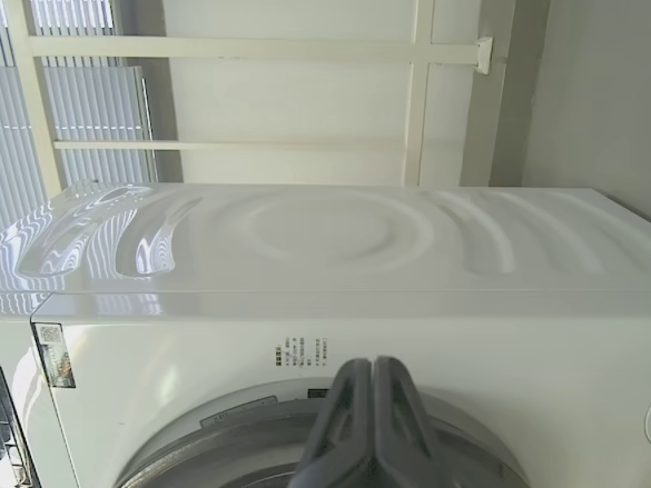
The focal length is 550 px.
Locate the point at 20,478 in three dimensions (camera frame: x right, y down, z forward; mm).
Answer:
(-279, 214, 491)

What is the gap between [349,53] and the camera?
1065mm

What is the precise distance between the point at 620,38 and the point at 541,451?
1.965 feet

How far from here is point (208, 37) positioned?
1.06m

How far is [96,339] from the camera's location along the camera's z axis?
427 millimetres

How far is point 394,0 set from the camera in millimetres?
1054

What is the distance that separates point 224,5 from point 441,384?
0.87m

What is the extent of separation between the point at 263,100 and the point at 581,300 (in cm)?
82.3

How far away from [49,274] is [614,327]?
1.586ft

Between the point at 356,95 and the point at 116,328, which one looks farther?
the point at 356,95

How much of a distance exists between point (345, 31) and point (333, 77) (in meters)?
0.09

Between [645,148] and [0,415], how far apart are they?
78.6 cm

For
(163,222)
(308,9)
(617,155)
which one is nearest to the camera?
(163,222)

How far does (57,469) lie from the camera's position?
48.8 centimetres

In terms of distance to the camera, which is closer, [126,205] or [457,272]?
[457,272]

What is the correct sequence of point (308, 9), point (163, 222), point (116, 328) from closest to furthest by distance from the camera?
point (116, 328) < point (163, 222) < point (308, 9)

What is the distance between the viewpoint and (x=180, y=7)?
3.457 feet

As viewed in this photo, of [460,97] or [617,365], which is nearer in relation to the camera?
[617,365]

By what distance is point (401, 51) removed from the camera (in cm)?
105.9

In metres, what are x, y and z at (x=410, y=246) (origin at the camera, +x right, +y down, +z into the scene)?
(0.077, 0.002, 0.498)

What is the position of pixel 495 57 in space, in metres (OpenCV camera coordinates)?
(0.322, -0.355, 1.043)

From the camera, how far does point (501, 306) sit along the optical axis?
0.44 meters

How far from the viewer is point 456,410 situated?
17.82 inches
